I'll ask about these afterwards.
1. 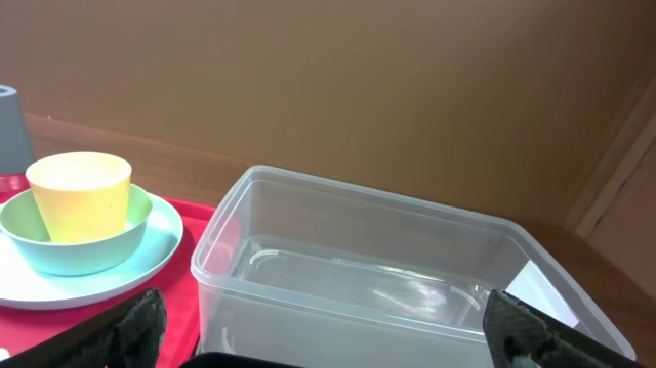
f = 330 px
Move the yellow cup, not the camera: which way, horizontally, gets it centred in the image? right
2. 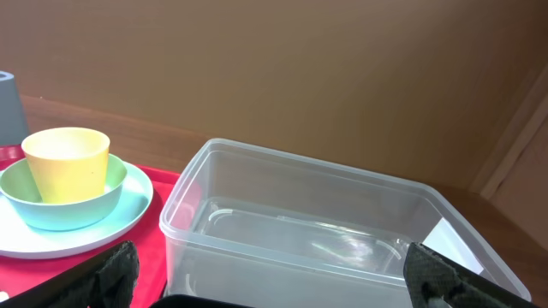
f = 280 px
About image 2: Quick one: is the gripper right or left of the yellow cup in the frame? right
